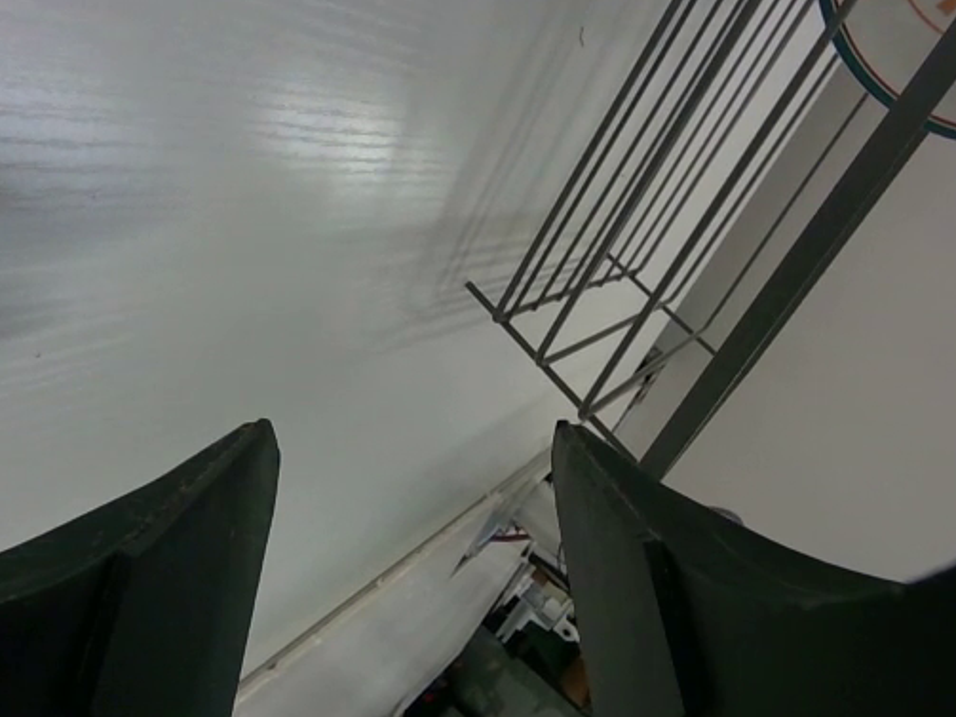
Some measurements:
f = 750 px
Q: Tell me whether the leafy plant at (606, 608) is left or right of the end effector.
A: This image doesn't seem to have a leafy plant in it.
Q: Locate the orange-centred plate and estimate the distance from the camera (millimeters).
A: (922, 21), 343 millimeters
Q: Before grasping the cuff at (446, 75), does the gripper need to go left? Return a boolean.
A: I can't find the cuff in this picture.
